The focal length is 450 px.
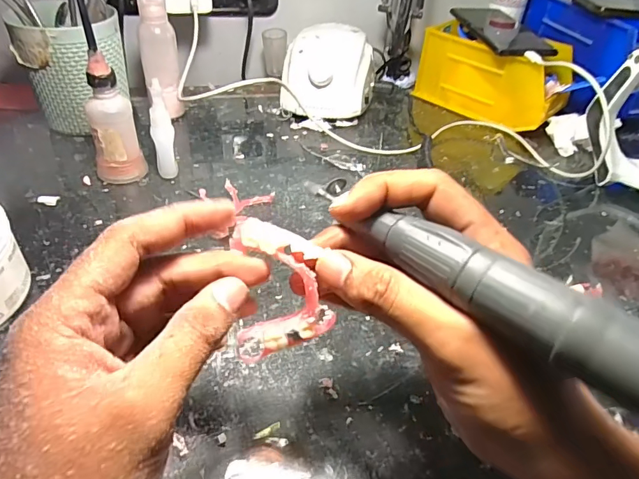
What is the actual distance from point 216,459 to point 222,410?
1.08 inches

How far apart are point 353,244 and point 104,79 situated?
0.901 ft

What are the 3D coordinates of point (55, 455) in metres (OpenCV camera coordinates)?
(-0.081, 0.066, 0.139)

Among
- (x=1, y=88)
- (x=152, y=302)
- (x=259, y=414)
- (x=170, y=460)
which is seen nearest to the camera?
(x=152, y=302)

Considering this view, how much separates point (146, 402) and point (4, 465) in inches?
1.73

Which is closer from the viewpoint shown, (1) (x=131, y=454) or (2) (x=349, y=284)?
(1) (x=131, y=454)

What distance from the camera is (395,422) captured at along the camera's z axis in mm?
259

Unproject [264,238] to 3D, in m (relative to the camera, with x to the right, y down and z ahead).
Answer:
(-0.025, 0.000, 0.209)

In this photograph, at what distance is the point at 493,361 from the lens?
6.72 inches

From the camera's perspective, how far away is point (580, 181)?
19.28 inches

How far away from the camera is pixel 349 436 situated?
0.251 metres

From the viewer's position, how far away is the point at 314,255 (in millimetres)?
200

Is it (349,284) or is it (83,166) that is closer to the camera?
(349,284)

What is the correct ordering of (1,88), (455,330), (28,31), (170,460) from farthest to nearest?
(1,88) > (28,31) > (170,460) > (455,330)

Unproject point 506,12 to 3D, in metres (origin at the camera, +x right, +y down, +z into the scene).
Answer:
(0.253, -0.308, 0.614)

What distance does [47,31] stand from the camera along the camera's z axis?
394 mm

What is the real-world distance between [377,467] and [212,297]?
5.23 inches

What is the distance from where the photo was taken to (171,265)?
0.656 ft

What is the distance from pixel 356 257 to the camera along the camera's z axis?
0.643 ft

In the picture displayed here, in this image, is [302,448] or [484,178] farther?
[484,178]

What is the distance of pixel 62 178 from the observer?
41.3 cm

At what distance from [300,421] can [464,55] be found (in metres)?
0.468

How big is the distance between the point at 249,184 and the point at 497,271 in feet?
0.994
